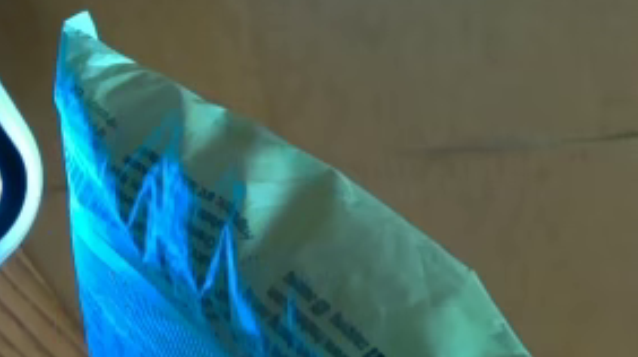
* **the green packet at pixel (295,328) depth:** 8cm
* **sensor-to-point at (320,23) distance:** 23cm
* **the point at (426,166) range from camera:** 25cm
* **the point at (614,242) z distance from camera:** 25cm
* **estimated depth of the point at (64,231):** 30cm
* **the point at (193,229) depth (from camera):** 9cm
